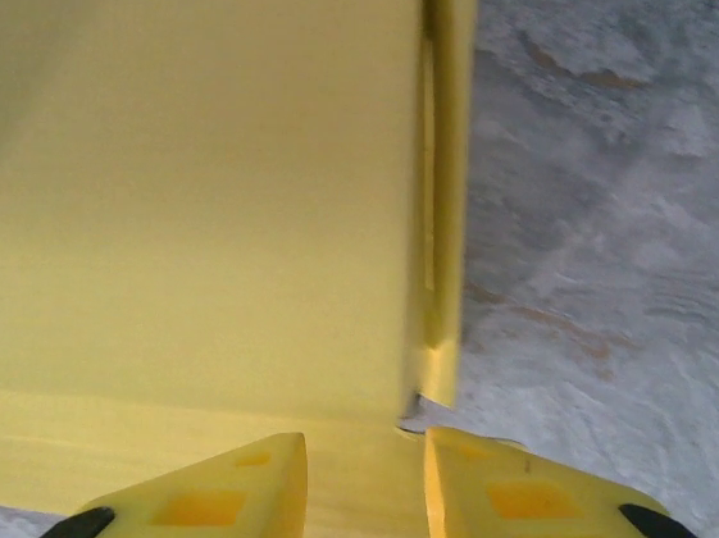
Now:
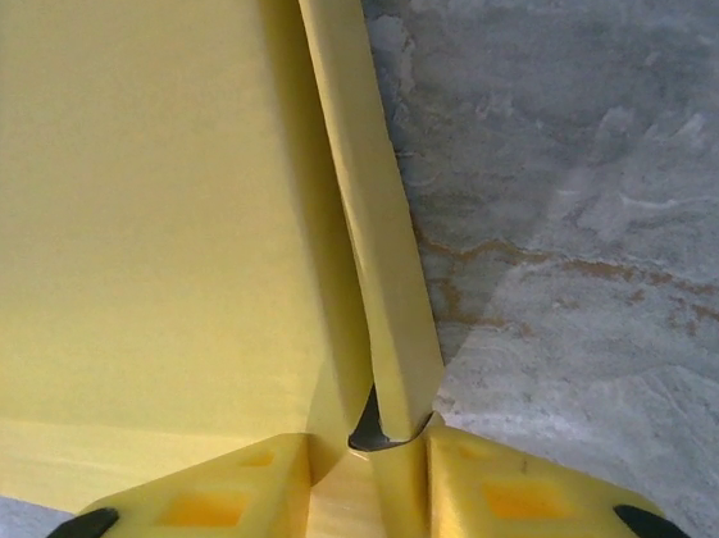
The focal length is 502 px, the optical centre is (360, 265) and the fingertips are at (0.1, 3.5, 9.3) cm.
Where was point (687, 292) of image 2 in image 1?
[579, 336]
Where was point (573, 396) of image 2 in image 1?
[500, 397]
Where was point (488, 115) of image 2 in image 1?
[484, 202]
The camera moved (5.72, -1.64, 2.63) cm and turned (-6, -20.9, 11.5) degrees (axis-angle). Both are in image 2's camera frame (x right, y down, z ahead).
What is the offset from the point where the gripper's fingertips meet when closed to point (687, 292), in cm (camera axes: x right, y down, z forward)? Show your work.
Match in image 1: (579, 336)
Lens distortion: small
Without the rotation = (579, 336) rotated by (6, 20.9, -11.5) degrees = (857, 216)
Disparity in x = 857 - 687 = 170 px
Pixels from centre = 857 - 360 = 497 px
Depth = (focal length * move right - pixels from centre * move ahead) / disparity = (502 * 5.72 - 497 * 2.63) / 170 = (2871.44 - 1307.11) / 170 = 1564.33 / 170 = 9.2 cm
Right of the camera = (x - centre x) * depth / focal length = (687 - 360) * 9.2 / 502 = 6.0 cm
Down from the camera = (y - centre y) * depth / focal length = (292 - 265) * 9.2 / 502 = 0.5 cm
Offset = (right, down, depth) - fingertips = (6.0, 0.5, 9.2) - (0.1, 3.5, 9.3) = (5.9, -3.0, -0.1) cm
Between the fingers? no
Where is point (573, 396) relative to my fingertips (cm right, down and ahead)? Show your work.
Match in image 1: (500, 397)
Lens distortion: small
Without the rotation = (500, 397) rotated by (6, 20.9, -11.5) degrees = (749, 306)
Disparity in x = 749 - 573 = 176 px
Pixels from centre = 749 - 360 = 389 px
Depth = (focal length * move right - pixels from centre * move ahead) / disparity = (502 * 5.72 - 389 * 2.63) / 176 = (2871.44 - 1023.07) / 176 = 1848.37 / 176 = 10.5 cm
Right of the camera = (x - centre x) * depth / focal length = (573 - 360) * 10.5 / 502 = 4.5 cm
Down from the camera = (y - centre y) * depth / focal length = (396 - 265) * 10.5 / 502 = 2.7 cm
Offset = (right, down, depth) - fingertips = (4.5, 2.7, 10.5) - (0.1, 3.5, 9.3) = (4.4, -0.8, 1.2) cm
Between the fingers? maybe
